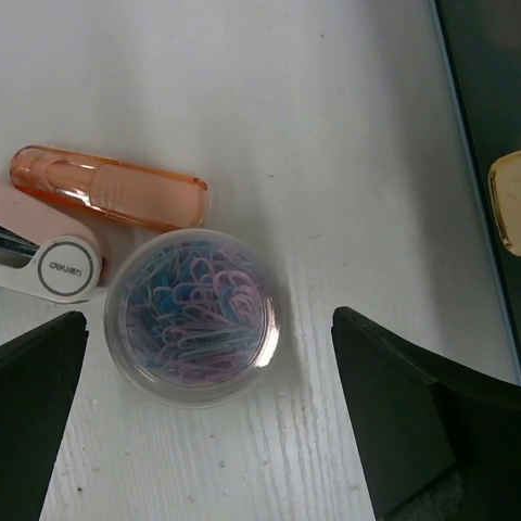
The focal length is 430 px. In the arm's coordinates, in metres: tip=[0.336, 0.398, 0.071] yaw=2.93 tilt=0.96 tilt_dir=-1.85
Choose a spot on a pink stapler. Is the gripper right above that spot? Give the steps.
Pink stapler: pixel (65, 268)
Spot straight below the gripper: (208, 319)
Error right in the picture ~ -0.054 m
Error up in the picture ~ 0.018 m
Picture right, in the arm's axes = (cos(yaw), sin(yaw)) = (cos(2.93), sin(2.93)) = (-0.978, 0.210)
Picture up, in the arm's axes = (-sin(yaw), cos(yaw)) = (-0.210, -0.978)
Move = error right * picture right + error up * picture up = -0.054 * (-0.978, 0.210) + 0.018 * (-0.210, -0.978) = (0.049, -0.029) m
Goal = tip + move = (0.336, 0.398) + (0.049, -0.029) = (0.385, 0.369) m
Distance to move = sqrt(0.049**2 + (-0.029)**2) = 0.057 m
Lined up (within 0.02 m)? 0.057 >= 0.02, so no
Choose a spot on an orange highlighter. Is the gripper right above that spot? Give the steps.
Orange highlighter: pixel (138, 195)
Spot straight below the gripper: (208, 319)
Error right in the picture ~ -0.028 m
Error up in the picture ~ 0.049 m
Picture right, in the arm's axes = (cos(yaw), sin(yaw)) = (cos(2.93), sin(2.93)) = (-0.978, 0.210)
Picture up, in the arm's axes = (-sin(yaw), cos(yaw)) = (-0.210, -0.978)
Move = error right * picture right + error up * picture up = -0.028 * (-0.978, 0.210) + 0.049 * (-0.210, -0.978) = (0.017, -0.054) m
Goal = tip + move = (0.336, 0.398) + (0.017, -0.054) = (0.353, 0.344) m
Distance to move = sqrt(0.017**2 + (-0.054)**2) = 0.057 m
Lined up (within 0.02 m)? 0.057 >= 0.02, so no
